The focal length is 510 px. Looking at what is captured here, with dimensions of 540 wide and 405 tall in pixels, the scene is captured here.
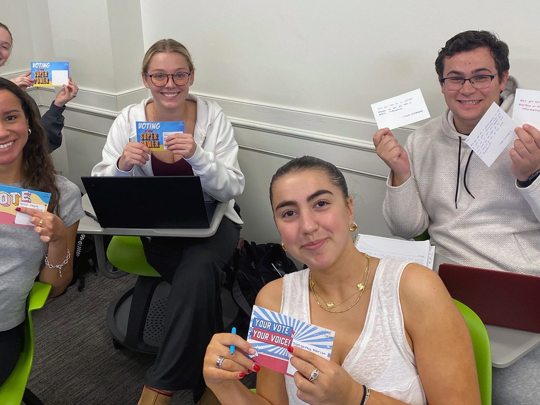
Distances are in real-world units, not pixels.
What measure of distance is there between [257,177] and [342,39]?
1007 millimetres

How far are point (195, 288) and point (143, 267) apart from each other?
50cm

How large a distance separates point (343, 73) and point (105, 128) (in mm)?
1783

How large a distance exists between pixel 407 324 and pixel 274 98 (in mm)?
1905

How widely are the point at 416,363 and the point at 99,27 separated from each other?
282 centimetres

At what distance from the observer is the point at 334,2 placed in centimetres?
258

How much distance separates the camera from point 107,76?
10.9 ft

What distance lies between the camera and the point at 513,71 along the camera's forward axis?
89.8 inches

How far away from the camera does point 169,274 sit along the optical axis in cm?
247

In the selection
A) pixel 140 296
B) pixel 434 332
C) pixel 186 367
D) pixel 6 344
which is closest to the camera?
pixel 434 332

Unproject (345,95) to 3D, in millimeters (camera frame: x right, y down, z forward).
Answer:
(400, -567, 2711)

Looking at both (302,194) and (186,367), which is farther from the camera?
(186,367)

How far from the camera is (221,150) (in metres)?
2.65

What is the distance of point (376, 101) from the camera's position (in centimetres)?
264

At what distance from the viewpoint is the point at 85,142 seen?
3.68 m

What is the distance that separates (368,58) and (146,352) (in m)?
1.90

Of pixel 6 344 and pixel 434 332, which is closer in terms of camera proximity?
pixel 434 332

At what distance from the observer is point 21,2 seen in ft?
12.4

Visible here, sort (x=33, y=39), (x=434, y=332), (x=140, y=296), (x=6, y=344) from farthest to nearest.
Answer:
(x=33, y=39)
(x=140, y=296)
(x=6, y=344)
(x=434, y=332)

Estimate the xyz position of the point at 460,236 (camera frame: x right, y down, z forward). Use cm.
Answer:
(77, 14, 211)

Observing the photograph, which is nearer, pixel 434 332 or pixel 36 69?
pixel 434 332

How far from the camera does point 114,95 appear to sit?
10.9 feet

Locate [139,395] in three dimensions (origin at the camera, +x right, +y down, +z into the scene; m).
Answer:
(-0.64, 0.95, 2.44)
